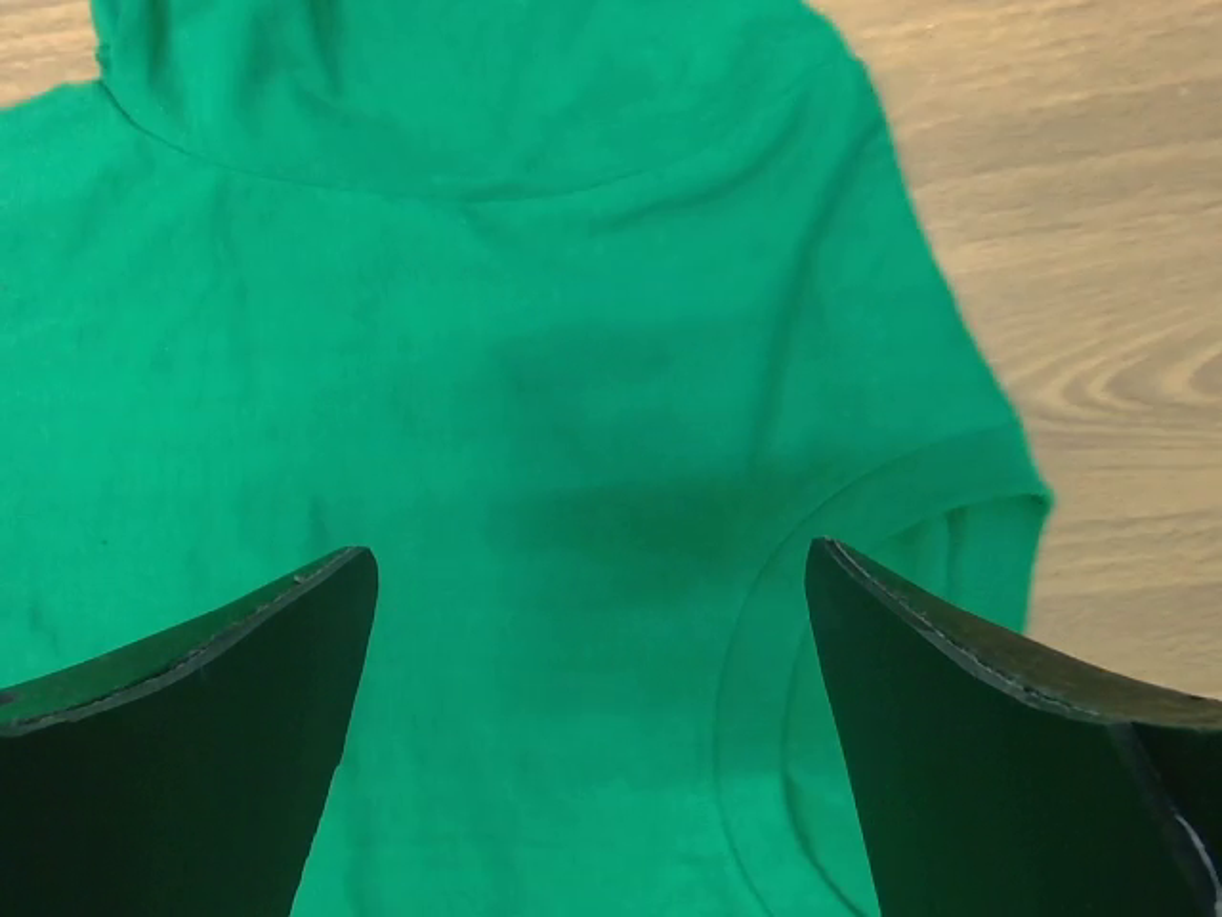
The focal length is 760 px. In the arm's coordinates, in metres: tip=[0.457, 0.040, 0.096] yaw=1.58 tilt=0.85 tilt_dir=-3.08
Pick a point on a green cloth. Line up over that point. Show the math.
Green cloth: pixel (545, 300)
Going straight down, the gripper lands at: (611, 527)
Offset right in the image ≈ -0.017 m
Offset up in the image ≈ 0.063 m
Image right, in the arm's axes = (cos(yaw), sin(yaw)) = (cos(1.58), sin(1.58)) = (-0.009, 1.000)
Image up, in the arm's axes = (-sin(yaw), cos(yaw)) = (-1.000, -0.009)
Move = offset right × image right + offset up × image up = -0.017 × (-0.009, 1.000) + 0.063 × (-1.000, -0.009) = (-0.063, -0.018) m
New position = tip + move = (0.457, 0.040) + (-0.063, -0.018) = (0.394, 0.022) m
Length of the move = √((-0.063)² + (-0.018)²) = 0.066 m
Lined up already (within 0.02 m)? 0.066 ≥ 0.02, so no
